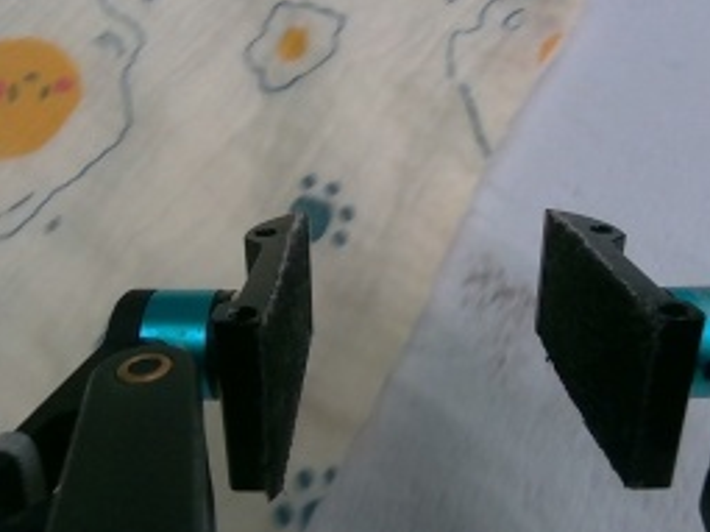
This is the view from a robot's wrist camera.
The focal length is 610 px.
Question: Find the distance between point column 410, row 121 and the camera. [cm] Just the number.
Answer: 15.3

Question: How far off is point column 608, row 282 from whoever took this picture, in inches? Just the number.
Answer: 3.1

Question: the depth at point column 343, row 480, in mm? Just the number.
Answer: 115

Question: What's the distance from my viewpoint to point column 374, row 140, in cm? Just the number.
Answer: 15.0

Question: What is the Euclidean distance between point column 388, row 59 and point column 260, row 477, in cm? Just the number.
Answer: 12.2

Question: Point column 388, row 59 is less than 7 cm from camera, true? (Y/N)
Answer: N

